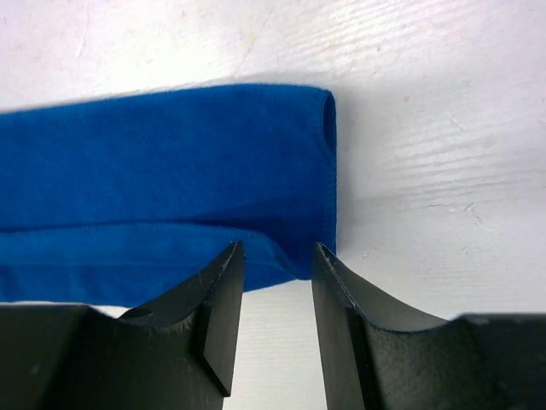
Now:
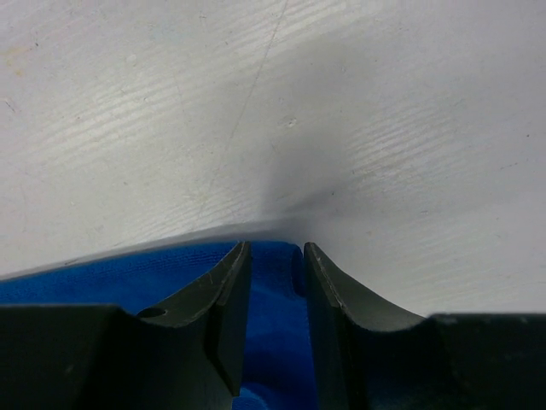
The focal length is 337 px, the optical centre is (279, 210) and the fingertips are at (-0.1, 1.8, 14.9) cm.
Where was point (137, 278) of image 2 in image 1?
[173, 108]
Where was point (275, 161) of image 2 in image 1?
[331, 6]
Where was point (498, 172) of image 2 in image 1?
out of view
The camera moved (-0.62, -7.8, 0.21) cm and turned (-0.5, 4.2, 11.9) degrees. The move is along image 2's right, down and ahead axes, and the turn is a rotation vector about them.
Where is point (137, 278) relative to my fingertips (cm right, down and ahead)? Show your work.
Same point in image 1: (173, 108)
Lens distortion: small
With the camera's turn undone = (173, 108) rotated by (0.5, -4.2, -11.9) degrees = (125, 129)
Parallax in y = 129 − 278 = -149 px
Pixels from centre = 129 − 210 = -81 px
Depth = (focal length × move down − pixels from centre × move ahead) ÷ parallax = (337 × (-7.8) − (-81) × 0.21) ÷ (-149) = (-2628.6 − (-17.01)) ÷ (-149) = -2611.59 ÷ (-149) = 17.5 cm
Right of the camera = (x − centre x) × depth ÷ focal length = (137 − 279) × 17.5 ÷ 337 = -7.4 cm
Down from the camera = (y − centre y) × depth ÷ focal length = (278 − 210) × 17.5 ÷ 337 = 3.5 cm
From the fingertips = (right, down, depth) − fingertips = (-7.4, 3.5, 17.5) − (-0.1, 1.8, 14.9) = (-7.3, 1.7, 2.6) cm
Between the fingers? no
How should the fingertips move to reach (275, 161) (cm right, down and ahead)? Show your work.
Same point in image 1: (331, 6)
Lens distortion: small
With the camera's turn undone = (331, 6) rotated by (0.5, -4.2, -11.9) degrees = (263, -1)
Parallax in y = -1 − 161 = -162 px
Pixels from centre = -1 − 210 = -211 px
Depth = (focal length × move down − pixels from centre × move ahead) ÷ parallax = (337 × (-7.8) − (-211) × 0.21) ÷ (-162) = (-2628.6 − (-44.31)) ÷ (-162) = -2584.29 ÷ (-162) = 16.0 cm
Right of the camera = (x − centre x) × depth ÷ focal length = (275 − 279) × 16.0 ÷ 337 = -0.2 cm
Down from the camera = (y − centre y) × depth ÷ focal length = (161 − 210) × 16.0 ÷ 337 = -2.3 cm
From the fingertips = (right, down, depth) − fingertips = (-0.2, -2.3, 16.0) − (-0.1, 1.8, 14.9) = (-0.1, -4.1, 1.1) cm
Between the fingers? no
